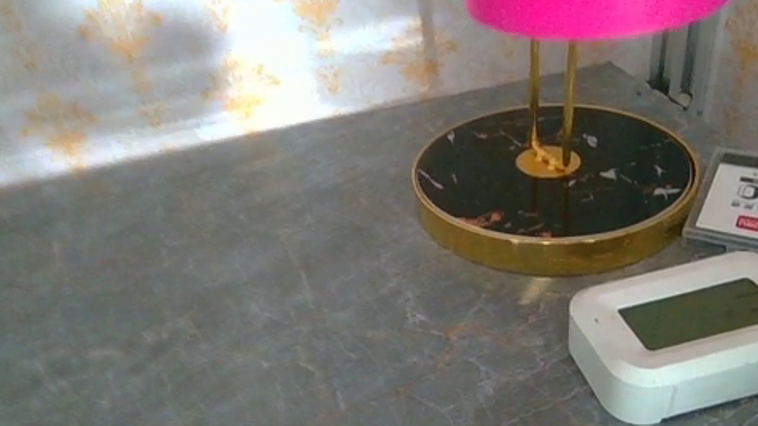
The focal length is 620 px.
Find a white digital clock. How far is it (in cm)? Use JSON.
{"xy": [692, 336], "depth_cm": 22.8}
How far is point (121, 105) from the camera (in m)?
0.475
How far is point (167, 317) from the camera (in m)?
0.322
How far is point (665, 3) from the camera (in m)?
0.165
